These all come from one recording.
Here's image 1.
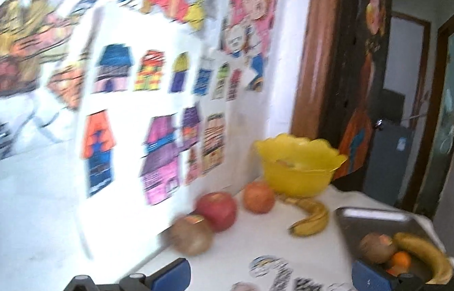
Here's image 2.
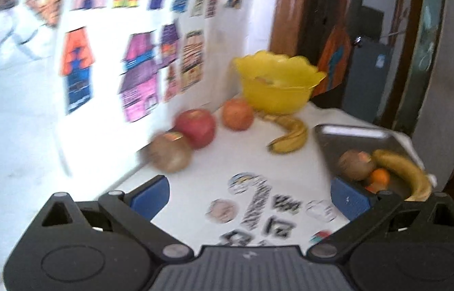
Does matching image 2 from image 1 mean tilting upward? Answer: No
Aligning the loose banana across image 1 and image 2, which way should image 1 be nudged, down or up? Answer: Up
